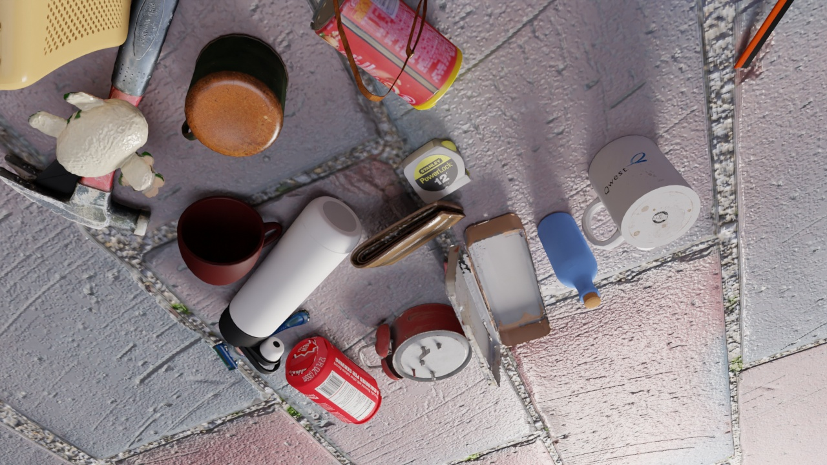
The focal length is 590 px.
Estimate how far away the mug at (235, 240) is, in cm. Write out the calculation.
Opposite edges: (248, 204), (190, 271)
True size ≈ 9.7 cm
Size in the image = √((248 - 190)² + (271 - 204)²) = 89 px
Distance from the camera = focal length × true size / size in the image = 590 × 9.7 / 89 = 64.3 cm
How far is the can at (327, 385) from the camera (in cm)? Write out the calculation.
Opposite edges: (292, 348), (373, 416)
True size ≈ 14.6 cm
Size in the image = √((373 - 292)² + (416 - 348)²) = 106 px
Distance from the camera = focal length × true size / size in the image = 590 × 14.6 / 106 = 81.3 cm
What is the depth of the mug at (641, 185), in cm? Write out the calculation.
Opposite edges: (584, 211), (700, 211)
True size ≈ 12.8 cm
Size in the image = 700 - 584 = 116 px
Distance from the camera = focal length × true size / size in the image = 590 × 12.8 / 116 = 65.1 cm
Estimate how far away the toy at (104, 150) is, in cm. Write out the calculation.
Opposite edges: (28, 121), (153, 158)
True size ≈ 11.5 cm
Size in the image = √((153 - 28)² + (158 - 121)²) = 130 px
Distance from the camera = focal length × true size / size in the image = 590 × 11.5 / 130 = 52.2 cm
